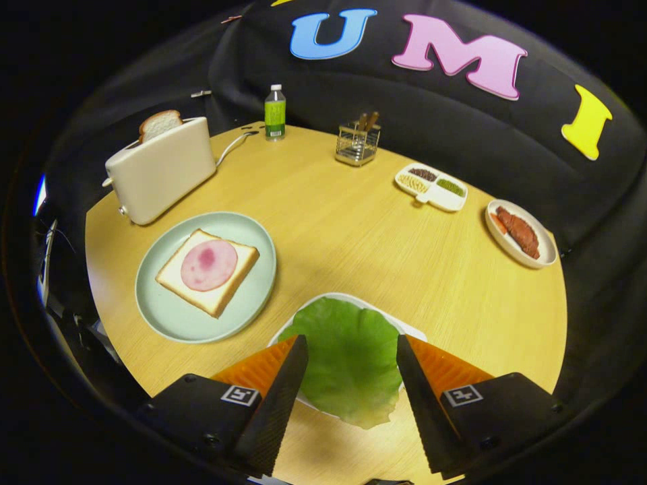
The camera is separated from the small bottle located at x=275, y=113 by 0.50 m.
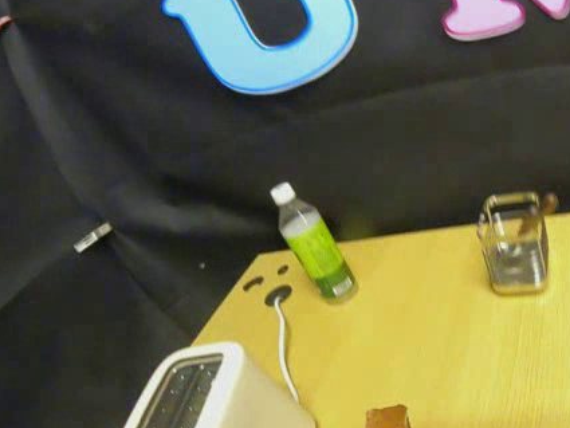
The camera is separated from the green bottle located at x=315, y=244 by 0.59 m.
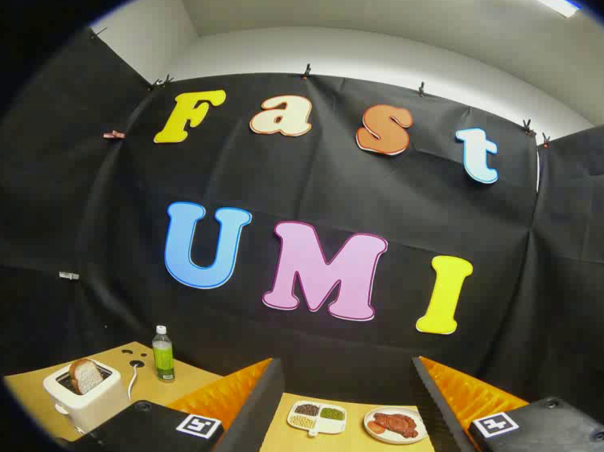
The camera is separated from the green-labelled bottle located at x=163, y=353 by 0.59 m.
